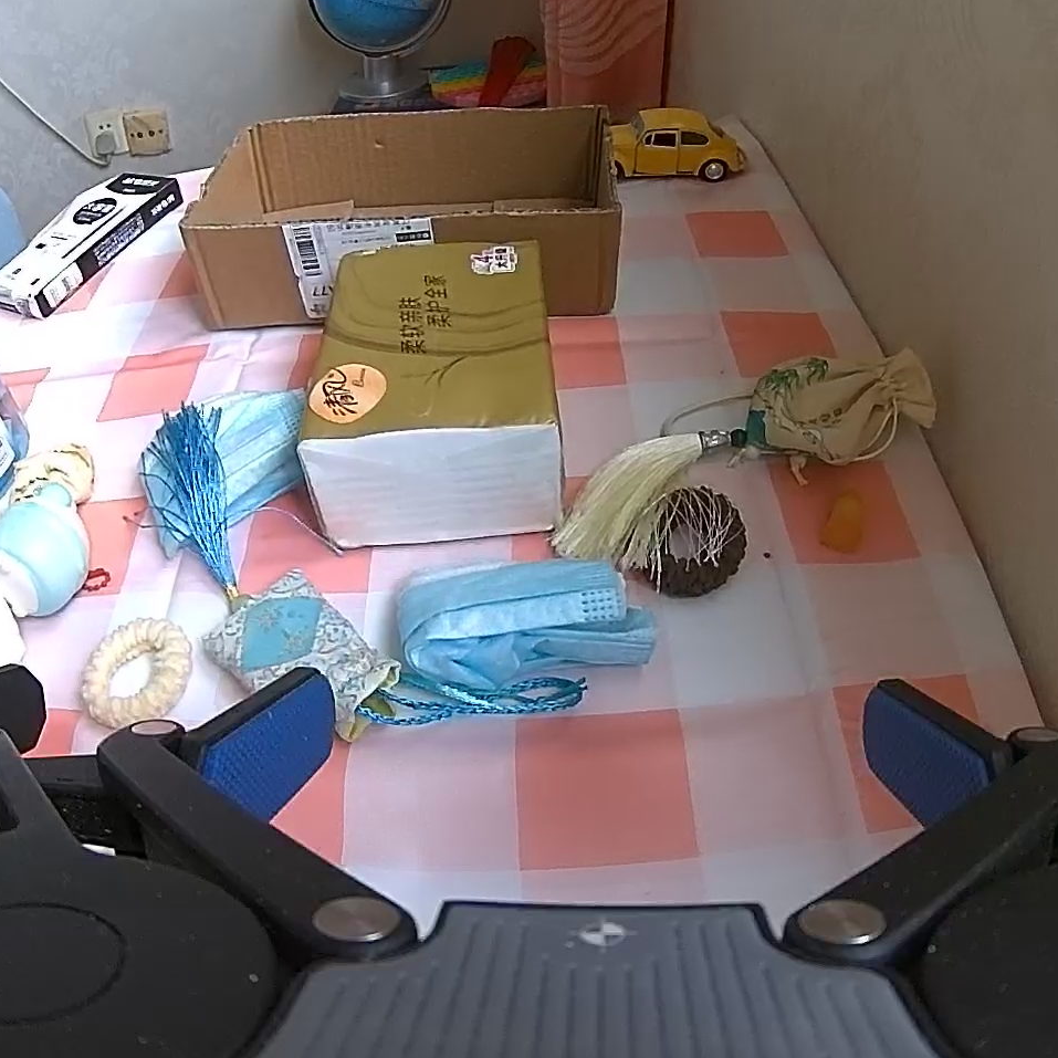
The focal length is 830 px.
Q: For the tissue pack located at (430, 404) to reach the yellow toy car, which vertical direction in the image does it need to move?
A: Up
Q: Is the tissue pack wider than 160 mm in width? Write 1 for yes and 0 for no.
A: 0
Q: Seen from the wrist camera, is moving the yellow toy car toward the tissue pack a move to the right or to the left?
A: Left
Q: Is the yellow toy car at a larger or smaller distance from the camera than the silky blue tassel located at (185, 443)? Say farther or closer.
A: Farther
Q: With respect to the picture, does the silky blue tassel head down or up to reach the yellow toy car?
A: Up
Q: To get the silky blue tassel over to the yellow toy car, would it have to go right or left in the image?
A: Right
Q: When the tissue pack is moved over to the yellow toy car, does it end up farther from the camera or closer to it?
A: Farther
